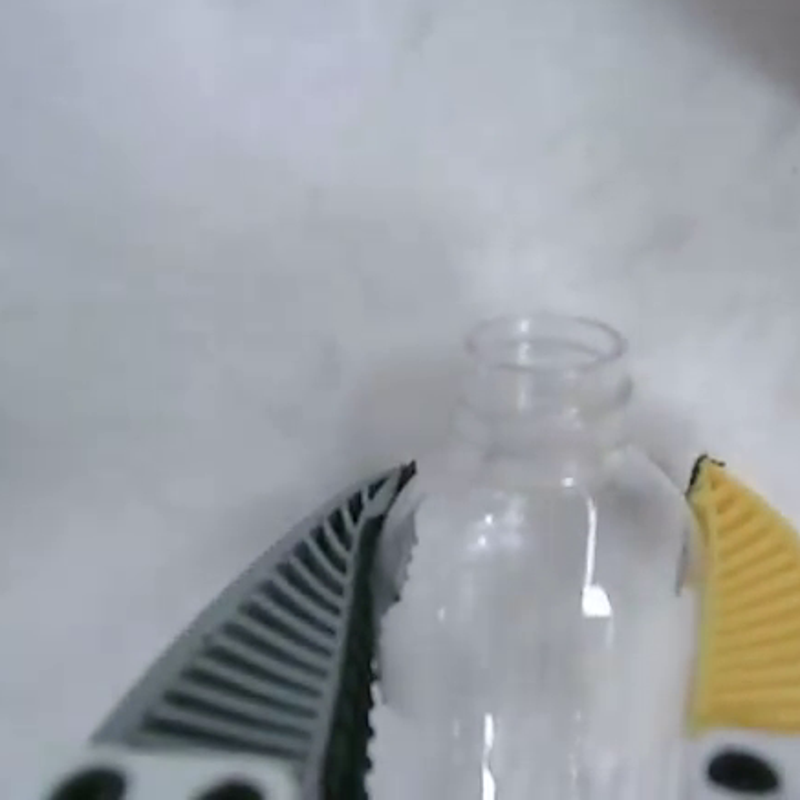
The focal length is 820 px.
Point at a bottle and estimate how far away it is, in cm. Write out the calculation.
Location: (537, 553)
Edges: (379, 554), (696, 565)
Size in the image = √((696 - 379)² + (565 - 554)²) = 317 px
Physical size ≈ 4.0 cm
Depth = focal length × physical size / size in the image = 820 × 4.0 / 317 = 10.3 cm
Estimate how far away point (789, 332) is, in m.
0.13
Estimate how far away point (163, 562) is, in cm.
13.1
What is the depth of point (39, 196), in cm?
11.9
